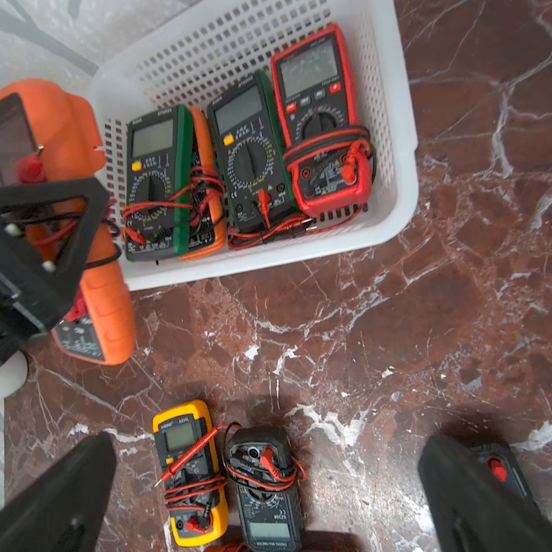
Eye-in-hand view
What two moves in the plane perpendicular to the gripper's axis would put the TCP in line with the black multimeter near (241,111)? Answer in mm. Left: 32 mm and up: 63 mm
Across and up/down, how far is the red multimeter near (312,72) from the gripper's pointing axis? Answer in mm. Right: 46 mm and up: 100 mm
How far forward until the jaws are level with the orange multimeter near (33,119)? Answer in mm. Roughly 133 mm
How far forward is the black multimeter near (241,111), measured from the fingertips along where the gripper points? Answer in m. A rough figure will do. Roughly 0.37 m
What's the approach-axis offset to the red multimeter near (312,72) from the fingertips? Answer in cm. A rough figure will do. Roughly 32 cm
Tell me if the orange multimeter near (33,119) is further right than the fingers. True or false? False
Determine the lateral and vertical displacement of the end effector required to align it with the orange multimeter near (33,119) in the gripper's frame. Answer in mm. Left: 130 mm and up: 73 mm
